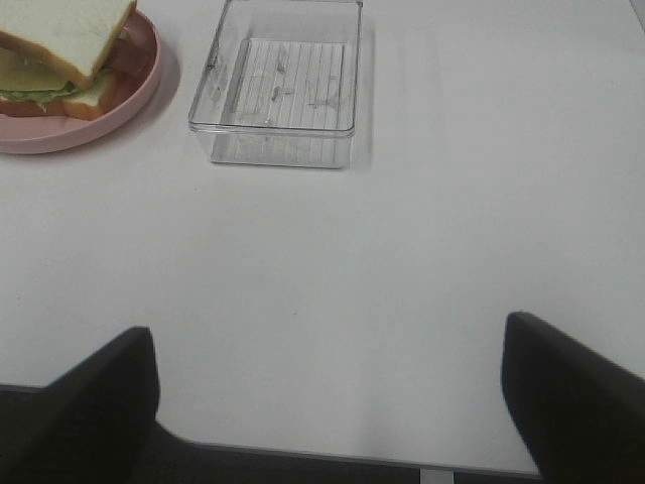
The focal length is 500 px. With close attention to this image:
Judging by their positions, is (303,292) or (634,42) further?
(634,42)

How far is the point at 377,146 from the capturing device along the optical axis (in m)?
0.437

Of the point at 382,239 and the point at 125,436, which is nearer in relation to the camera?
the point at 125,436

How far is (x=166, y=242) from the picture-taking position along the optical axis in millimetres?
384

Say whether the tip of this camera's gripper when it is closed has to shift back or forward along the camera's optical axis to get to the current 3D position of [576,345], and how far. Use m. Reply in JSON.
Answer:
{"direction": "back", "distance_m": 0.020}

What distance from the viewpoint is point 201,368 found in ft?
1.075

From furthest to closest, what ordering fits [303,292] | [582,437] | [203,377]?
[303,292], [203,377], [582,437]

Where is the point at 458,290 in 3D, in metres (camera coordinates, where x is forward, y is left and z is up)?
(0.357, -0.096, -0.048)

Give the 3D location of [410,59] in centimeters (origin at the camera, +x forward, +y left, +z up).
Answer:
(50.0, -8.7, 16.1)

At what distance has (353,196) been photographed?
406 mm

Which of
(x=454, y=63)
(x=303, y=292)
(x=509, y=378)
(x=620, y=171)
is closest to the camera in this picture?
(x=509, y=378)

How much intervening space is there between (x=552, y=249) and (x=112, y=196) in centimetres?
34.4

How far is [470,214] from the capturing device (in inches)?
15.52

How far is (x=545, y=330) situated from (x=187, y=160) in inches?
14.54

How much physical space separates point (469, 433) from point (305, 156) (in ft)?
0.767

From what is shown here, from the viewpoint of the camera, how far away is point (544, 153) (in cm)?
42.9

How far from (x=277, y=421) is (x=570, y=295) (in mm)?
217

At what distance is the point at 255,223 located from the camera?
0.392 metres

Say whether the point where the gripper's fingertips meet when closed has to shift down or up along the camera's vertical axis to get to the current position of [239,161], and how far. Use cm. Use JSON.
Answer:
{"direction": "up", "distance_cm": 8.3}

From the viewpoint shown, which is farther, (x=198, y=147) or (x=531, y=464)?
(x=198, y=147)

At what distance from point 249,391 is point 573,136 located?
1.122ft

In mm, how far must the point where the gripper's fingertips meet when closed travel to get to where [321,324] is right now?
227

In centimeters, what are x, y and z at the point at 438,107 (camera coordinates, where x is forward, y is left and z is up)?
(46.2, -10.7, 10.6)

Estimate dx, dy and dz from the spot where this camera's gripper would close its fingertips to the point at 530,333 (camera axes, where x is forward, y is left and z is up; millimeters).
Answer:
(-14, -43, 8)

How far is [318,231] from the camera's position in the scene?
387mm

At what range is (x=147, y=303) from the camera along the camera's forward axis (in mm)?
355

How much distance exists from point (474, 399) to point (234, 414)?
0.148m
